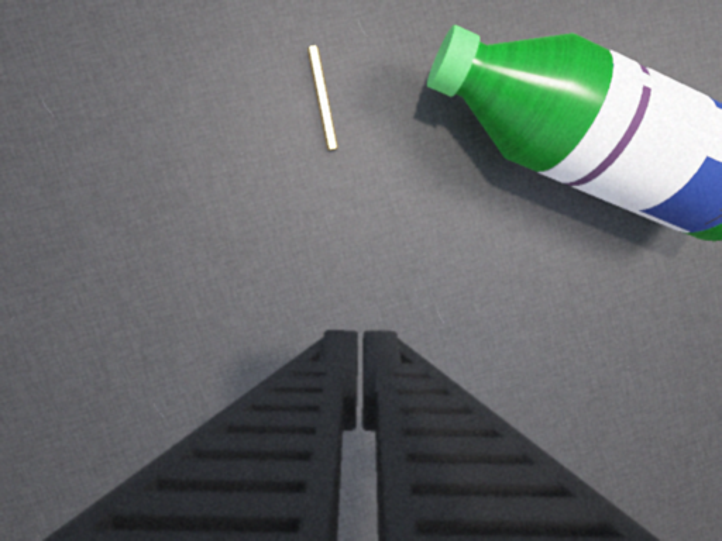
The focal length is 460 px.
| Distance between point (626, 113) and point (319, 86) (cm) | 15.2 centimeters |
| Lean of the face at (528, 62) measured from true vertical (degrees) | 60 deg |
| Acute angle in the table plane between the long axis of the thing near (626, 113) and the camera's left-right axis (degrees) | 20 deg |
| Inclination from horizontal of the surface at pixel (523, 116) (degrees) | 51 deg |
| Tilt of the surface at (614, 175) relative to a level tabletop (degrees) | 56 deg |
